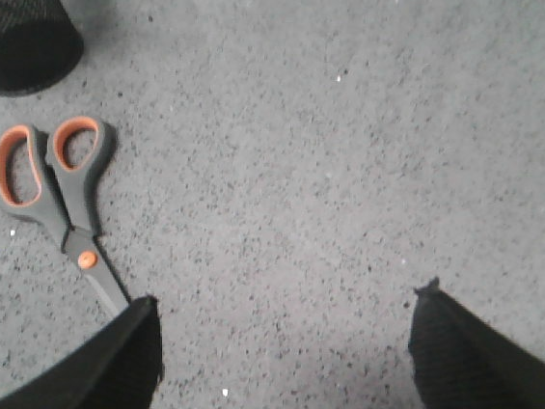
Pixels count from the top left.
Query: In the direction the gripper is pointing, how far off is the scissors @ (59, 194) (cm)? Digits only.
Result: 18.4
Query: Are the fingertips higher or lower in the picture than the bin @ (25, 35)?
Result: lower
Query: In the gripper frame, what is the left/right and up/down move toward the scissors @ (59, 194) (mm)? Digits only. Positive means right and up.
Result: (-142, -32)
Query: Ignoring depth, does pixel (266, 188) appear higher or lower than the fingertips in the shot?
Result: higher
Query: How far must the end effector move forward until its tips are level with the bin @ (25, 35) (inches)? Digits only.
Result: 10.1
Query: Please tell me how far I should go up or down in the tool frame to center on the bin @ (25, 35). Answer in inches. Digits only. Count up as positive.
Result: 2.4
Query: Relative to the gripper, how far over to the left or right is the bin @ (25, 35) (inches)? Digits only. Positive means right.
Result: -7.2
